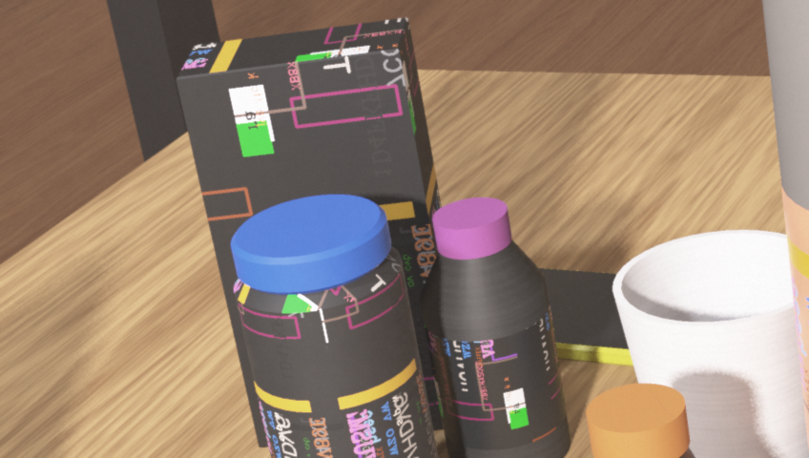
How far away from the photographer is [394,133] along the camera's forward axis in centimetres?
82.7

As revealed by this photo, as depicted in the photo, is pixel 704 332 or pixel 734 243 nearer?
pixel 704 332

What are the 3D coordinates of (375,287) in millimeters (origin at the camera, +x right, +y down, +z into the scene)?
(-11, 21, 748)

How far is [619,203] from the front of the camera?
42.08 inches

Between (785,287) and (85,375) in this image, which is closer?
(785,287)

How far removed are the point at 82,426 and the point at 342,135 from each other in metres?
0.209

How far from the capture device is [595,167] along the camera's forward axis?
1118 millimetres

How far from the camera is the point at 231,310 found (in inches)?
34.15

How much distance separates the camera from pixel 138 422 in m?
0.936

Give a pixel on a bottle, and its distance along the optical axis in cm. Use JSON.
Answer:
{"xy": [491, 339], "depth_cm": 80.9}

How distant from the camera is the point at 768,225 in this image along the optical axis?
1.014 meters

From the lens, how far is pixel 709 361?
720mm

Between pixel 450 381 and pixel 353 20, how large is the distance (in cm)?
288.1

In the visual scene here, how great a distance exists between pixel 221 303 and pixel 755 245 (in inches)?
13.65

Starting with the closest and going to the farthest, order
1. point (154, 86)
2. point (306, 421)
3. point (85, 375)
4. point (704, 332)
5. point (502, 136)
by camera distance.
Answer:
point (704, 332)
point (306, 421)
point (85, 375)
point (502, 136)
point (154, 86)

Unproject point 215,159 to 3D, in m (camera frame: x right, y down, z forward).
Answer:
(-0.077, -0.028, 0.839)

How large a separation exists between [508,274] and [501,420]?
0.060 m

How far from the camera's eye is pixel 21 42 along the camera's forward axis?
3893 mm
